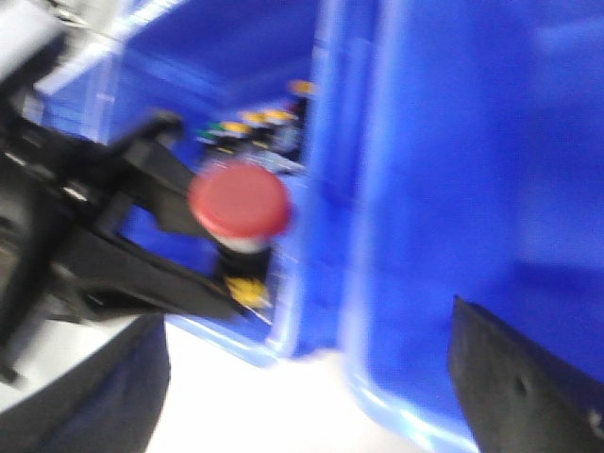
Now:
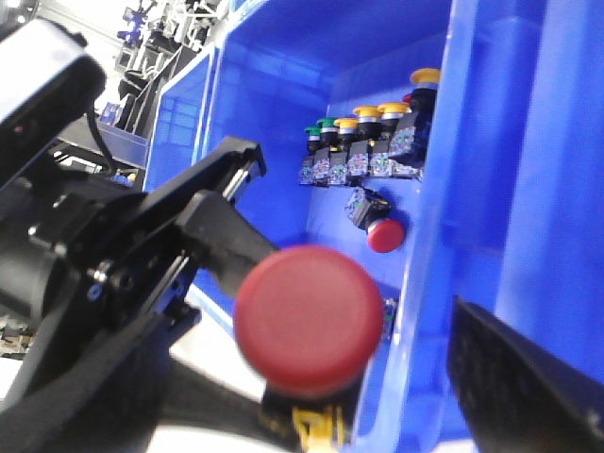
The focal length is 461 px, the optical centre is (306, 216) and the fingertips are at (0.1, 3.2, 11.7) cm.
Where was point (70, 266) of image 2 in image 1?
[48, 186]
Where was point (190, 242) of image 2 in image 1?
[135, 179]
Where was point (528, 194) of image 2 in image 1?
[377, 149]
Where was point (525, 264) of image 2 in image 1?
[376, 194]
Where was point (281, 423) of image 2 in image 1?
[217, 284]
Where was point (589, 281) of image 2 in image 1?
[411, 206]
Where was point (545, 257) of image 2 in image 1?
[387, 190]
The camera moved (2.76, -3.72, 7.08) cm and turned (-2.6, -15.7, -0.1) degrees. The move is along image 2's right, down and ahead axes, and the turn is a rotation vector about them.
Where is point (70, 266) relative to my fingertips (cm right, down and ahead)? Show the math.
Match in image 1: (48, 186)
Lens distortion: small
Corrected for the turn = (48, 186) rotated by (2.6, 15.7, 0.1) degrees = (194, 169)
Shift in x = 194 - 70 = 124 px
Pixels from centre = 194 - 306 = -112 px
Depth = (focal length · move right - pixels from centre · move ahead) / shift = (461 · 2.76 - (-112) · 7.08) / 124 = (1272.36 - (-792.96)) / 124 = 2065.32 / 124 = 16.7 cm
Right of the camera = (x - centre x) · depth / focal length = (70 - 306) · 16.7 / 461 = -8.5 cm
Down from the camera = (y - centre y) · depth / focal length = (266 - 216) · 16.7 / 461 = 1.8 cm
Offset = (right, down, depth) - fingertips = (-8.5, 1.8, 16.7) - (0.1, 3.2, 11.7) = (-8.6, -1.4, 5.0) cm
Between the fingers? no
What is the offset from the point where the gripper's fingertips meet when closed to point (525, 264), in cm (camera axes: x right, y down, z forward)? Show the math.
Match in image 1: (376, 194)
Lens distortion: small
Corrected for the turn = (376, 194) rotated by (2.6, 15.7, 0.1) degrees = (515, 170)
Shift in y = 170 - 264 = -94 px
Pixels from centre = 170 - 216 = -46 px
Depth = (focal length · move down - pixels from centre · move ahead) / shift = (461 · (-3.72) - (-46) · 7.08) / (-94) = (-1714.92 - (-325.68)) / (-94) = -1389.24 / (-94) = 14.8 cm
Right of the camera = (x - centre x) · depth / focal length = (525 - 306) · 14.8 / 461 = 7.0 cm
Down from the camera = (y - centre y) · depth / focal length = (264 - 216) · 14.8 / 461 = 1.5 cm
Offset = (right, down, depth) - fingertips = (7.0, 1.5, 14.8) - (0.1, 3.2, 11.7) = (6.9, -1.7, 3.1) cm
Between the fingers? no
